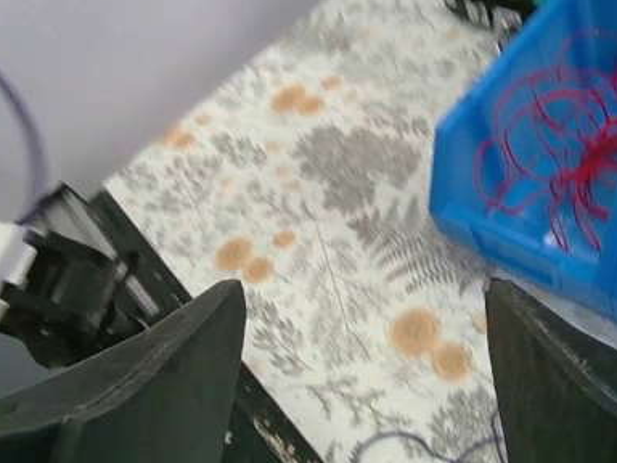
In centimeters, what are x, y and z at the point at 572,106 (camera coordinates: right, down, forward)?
(23.1, -10.9, 52.7)

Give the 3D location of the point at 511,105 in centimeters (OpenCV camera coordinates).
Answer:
(15.9, -9.9, 47.8)

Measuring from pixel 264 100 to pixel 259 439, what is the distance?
1.363 feet

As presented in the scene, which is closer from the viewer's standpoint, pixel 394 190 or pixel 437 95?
pixel 394 190

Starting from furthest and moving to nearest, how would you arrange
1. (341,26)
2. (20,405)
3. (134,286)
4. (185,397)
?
(341,26) → (134,286) → (185,397) → (20,405)

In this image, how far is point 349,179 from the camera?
0.62 metres

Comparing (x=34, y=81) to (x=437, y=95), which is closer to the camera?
(x=437, y=95)

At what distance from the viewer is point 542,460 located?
9.9cm

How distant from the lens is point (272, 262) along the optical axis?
1.961ft

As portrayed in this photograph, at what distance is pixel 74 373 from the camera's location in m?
0.09

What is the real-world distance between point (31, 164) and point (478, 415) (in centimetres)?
62.0

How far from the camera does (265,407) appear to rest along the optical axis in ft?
1.68

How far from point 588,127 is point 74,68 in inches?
22.97

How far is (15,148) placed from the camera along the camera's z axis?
2.554 feet

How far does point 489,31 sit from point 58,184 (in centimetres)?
55.8

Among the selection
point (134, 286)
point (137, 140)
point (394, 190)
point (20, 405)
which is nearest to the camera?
point (20, 405)

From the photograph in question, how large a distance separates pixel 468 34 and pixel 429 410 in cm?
42.5

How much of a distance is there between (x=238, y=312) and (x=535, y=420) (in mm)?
69

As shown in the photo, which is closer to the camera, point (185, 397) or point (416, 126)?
point (185, 397)

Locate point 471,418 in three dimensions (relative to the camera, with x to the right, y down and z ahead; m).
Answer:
(0.112, 0.129, 0.428)

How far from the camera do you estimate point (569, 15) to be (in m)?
0.49

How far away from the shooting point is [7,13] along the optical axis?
0.70 meters

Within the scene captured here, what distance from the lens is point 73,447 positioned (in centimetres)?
6.8
